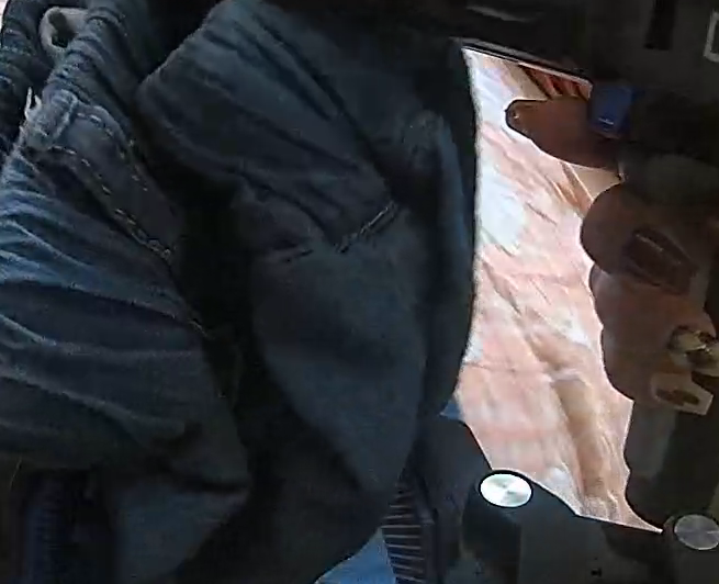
<question>Is the surface at 497,94 further away from the camera than the surface at 141,237?</question>
<answer>Yes.</answer>
<question>What's the camera depth reading for the surface at 177,395, in cm?</question>
<answer>8.6 cm.</answer>
<question>Tell me how far into the scene the surface at 378,377 sits, measured from the camera. I need it in cm.</question>
<answer>9.3 cm.</answer>
<question>what depth is the surface at 609,369 at
I need it in cm.</question>
<answer>17.4 cm.</answer>
<question>Tell me the distance from the camera to the surface at 226,550. I need it in cm.</question>
<answer>10.1 cm.</answer>
